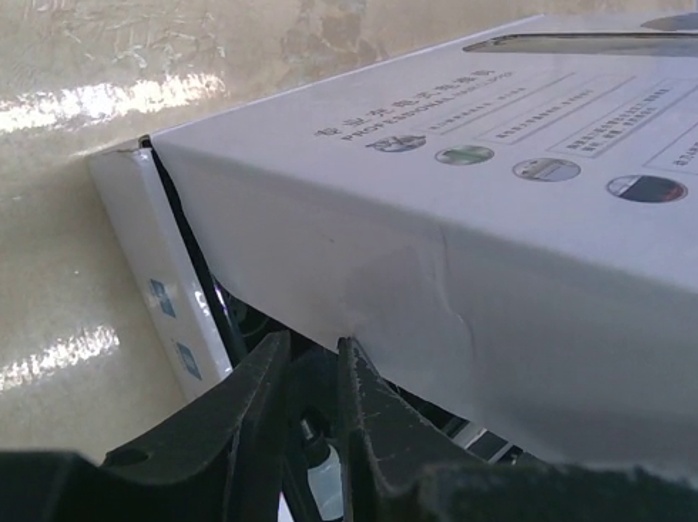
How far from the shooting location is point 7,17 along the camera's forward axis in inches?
7.95

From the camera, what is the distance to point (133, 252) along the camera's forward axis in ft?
0.742

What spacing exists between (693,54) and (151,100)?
210 millimetres

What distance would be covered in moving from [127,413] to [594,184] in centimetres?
21.6

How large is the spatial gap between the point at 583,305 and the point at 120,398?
21.2cm

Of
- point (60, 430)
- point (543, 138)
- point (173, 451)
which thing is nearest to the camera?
point (173, 451)

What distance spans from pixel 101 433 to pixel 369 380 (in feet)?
0.587

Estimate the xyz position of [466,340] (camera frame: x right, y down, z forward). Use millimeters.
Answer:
(25, 17, 117)

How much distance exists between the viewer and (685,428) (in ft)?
0.287

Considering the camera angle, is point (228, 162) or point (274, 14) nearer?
point (228, 162)

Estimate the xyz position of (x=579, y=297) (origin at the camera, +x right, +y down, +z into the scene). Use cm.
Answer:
(3.8, 0.6, 9.2)

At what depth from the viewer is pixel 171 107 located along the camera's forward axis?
0.246 metres

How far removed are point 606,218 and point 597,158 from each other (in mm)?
29

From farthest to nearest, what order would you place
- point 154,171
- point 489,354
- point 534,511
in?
1. point 154,171
2. point 489,354
3. point 534,511

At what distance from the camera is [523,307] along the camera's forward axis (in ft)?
0.332

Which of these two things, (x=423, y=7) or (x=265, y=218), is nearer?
(x=265, y=218)

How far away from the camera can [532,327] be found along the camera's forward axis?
102 millimetres

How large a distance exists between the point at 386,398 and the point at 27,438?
18.7 cm

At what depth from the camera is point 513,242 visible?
98 millimetres

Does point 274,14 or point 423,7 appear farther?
point 423,7

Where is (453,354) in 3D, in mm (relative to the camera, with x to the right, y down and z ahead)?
(23, 21, 122)

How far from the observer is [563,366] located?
0.100m

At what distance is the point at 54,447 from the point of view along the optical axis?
0.742 ft
